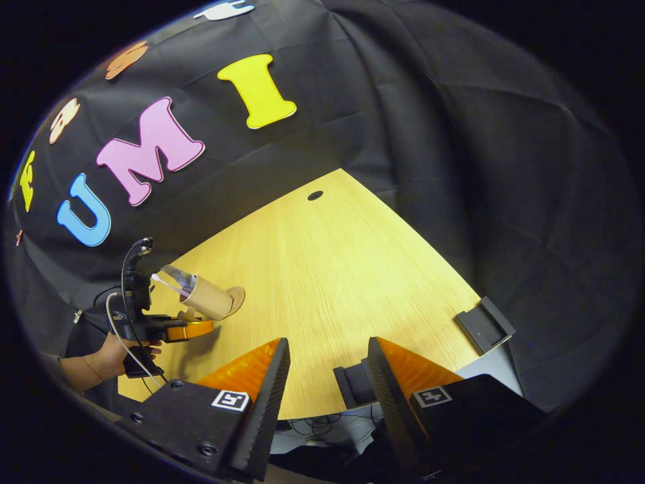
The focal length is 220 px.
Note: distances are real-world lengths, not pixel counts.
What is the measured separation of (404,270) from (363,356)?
155 millimetres

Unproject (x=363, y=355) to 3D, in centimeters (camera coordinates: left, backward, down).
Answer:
(-5.1, -23.2, 16.1)

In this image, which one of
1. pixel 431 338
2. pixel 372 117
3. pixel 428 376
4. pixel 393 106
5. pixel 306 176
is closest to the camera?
pixel 428 376

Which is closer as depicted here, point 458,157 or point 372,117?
point 458,157

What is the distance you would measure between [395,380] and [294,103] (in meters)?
0.71

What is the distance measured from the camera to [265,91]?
46.7 cm

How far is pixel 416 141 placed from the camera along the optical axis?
495mm

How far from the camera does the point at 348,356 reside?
0.789 feet

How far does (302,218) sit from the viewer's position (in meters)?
0.57

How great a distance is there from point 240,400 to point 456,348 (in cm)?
23.4

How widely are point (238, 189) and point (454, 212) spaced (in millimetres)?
697

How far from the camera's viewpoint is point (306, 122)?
22.62 inches

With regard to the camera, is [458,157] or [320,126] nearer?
[458,157]

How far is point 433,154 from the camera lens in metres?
0.49

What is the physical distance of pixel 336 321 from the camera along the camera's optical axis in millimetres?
294

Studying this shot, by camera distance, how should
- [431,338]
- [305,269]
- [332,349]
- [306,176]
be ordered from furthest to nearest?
[306,176], [305,269], [332,349], [431,338]

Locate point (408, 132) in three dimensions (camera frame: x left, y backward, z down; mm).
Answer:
(-237, -490, -346)

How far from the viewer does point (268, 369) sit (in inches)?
3.89

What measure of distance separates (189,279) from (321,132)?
599 millimetres

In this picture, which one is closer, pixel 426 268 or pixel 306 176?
pixel 426 268

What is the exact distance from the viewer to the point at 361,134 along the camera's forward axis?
2.045 ft

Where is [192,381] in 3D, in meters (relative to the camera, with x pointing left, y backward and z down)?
(0.273, -0.295, 0.326)

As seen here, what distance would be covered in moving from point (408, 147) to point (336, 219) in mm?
325
